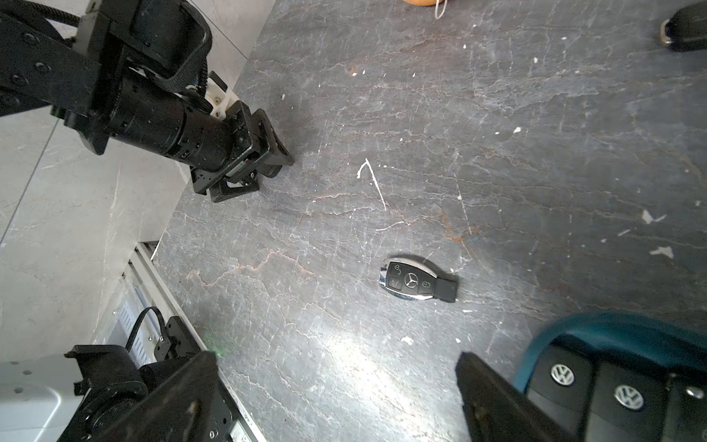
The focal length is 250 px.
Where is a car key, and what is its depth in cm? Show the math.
Location: (408, 280)
Opposite edges: (412, 299), (424, 265)
Size in pixels = sqrt((424 - 412)**2 + (299 - 265)**2) = 36 px
Physical size ~ 3.3 cm
Distance = focal length * physical size / size in pixels = 250 * 3.3 / 36 = 22.9 cm
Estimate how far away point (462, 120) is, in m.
0.263
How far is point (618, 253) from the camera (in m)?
0.188
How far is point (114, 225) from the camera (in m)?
0.494
